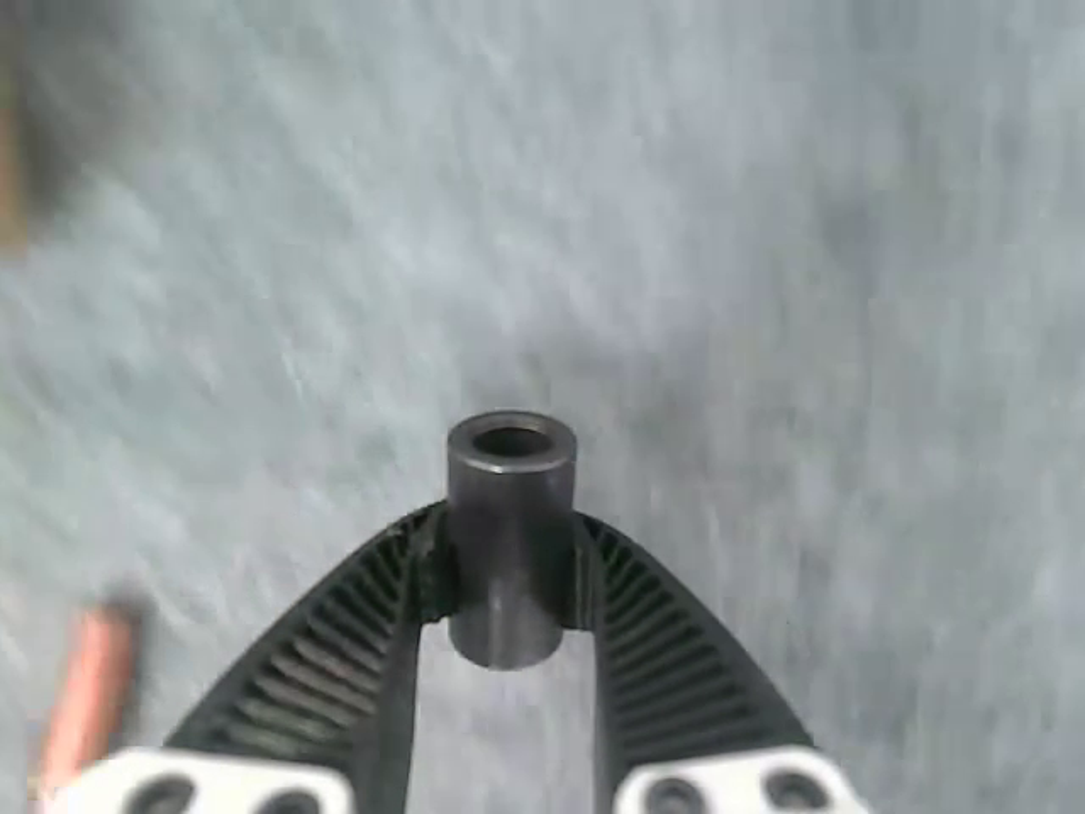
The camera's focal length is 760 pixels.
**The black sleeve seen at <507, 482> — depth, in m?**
Looks like 0.108m.

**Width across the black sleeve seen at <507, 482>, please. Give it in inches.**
Looks like 0.8in.

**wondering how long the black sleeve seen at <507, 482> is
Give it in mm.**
Around 41mm, longest side.

